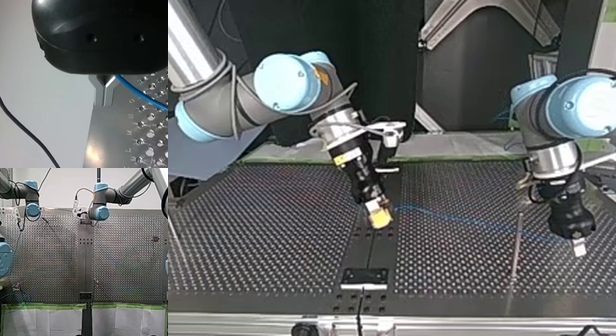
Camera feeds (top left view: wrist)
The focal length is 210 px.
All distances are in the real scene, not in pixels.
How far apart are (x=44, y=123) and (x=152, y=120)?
13.9 centimetres

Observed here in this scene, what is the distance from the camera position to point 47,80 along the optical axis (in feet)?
1.050

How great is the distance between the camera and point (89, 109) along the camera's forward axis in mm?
274

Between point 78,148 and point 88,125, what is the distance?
0.031m

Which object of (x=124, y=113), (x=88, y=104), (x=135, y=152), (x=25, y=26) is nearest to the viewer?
(x=135, y=152)

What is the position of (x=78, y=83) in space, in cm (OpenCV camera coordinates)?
(-0.7, 0.0, 29.9)

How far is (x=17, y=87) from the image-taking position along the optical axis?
33.3 cm

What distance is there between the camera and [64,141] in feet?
0.867

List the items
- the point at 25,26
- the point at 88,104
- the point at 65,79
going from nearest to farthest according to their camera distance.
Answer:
1. the point at 88,104
2. the point at 65,79
3. the point at 25,26

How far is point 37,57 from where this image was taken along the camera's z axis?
350 mm

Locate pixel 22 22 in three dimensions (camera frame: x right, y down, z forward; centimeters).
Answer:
(-11.6, -11.8, 41.2)

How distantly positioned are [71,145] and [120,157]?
0.062m

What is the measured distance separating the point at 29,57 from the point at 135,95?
18.8 centimetres

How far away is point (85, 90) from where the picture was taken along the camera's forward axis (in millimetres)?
289

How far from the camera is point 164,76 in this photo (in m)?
0.263

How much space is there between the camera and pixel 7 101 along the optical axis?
0.325m

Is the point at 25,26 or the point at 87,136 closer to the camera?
the point at 87,136

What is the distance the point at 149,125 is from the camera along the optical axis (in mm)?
240

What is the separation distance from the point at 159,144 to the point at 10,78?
0.246m

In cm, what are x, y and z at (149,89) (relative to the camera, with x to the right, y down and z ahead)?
(8.1, 0.7, 26.1)

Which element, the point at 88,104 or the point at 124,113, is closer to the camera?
the point at 124,113

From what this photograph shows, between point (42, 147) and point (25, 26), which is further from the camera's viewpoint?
point (25, 26)

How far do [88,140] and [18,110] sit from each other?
0.118m
